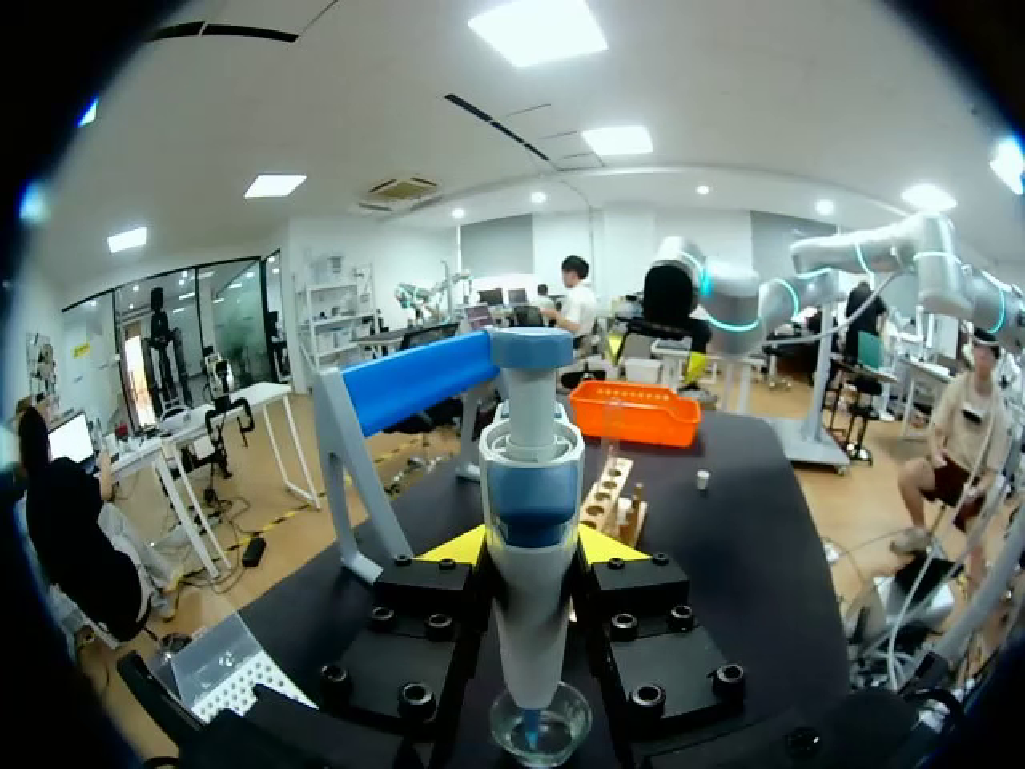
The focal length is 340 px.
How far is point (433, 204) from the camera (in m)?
4.234
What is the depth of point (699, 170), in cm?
282.7
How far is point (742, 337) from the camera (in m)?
0.528
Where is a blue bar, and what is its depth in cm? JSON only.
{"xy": [396, 385], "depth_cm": 33.5}
